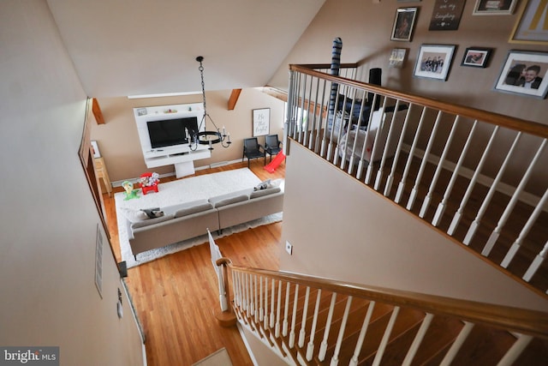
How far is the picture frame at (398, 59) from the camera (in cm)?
311.3
